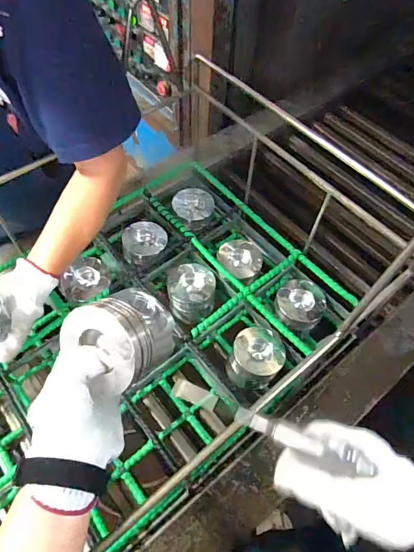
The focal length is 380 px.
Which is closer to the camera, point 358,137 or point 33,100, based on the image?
point 33,100

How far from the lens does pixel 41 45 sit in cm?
47.2

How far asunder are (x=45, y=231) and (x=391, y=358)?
2.056 feet

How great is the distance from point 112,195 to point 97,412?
355mm

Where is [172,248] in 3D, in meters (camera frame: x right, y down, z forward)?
(-0.069, -0.055, 0.762)

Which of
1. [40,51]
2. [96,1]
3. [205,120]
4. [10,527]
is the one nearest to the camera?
[10,527]

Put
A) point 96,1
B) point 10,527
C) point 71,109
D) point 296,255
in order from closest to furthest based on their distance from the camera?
point 10,527 → point 71,109 → point 296,255 → point 96,1

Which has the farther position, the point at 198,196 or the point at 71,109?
the point at 198,196

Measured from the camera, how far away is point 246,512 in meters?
0.552

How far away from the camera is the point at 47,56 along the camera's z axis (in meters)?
0.481

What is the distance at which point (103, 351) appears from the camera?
363mm

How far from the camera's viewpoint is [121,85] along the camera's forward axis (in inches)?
21.31

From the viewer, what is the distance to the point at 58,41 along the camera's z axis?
1.570 ft

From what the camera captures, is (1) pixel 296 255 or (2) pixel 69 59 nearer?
(2) pixel 69 59

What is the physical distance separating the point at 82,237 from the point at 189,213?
279mm

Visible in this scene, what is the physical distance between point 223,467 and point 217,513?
0.063m

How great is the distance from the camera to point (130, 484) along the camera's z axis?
1.950ft

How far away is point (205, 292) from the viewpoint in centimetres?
70.0

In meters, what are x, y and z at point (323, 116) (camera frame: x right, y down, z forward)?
(0.335, -0.460, 1.100)

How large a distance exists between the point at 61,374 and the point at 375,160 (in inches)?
39.94

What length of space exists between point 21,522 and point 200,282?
1.502 feet

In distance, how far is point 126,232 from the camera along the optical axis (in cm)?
74.0

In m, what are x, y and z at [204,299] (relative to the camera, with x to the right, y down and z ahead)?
(-0.005, 0.044, 0.701)
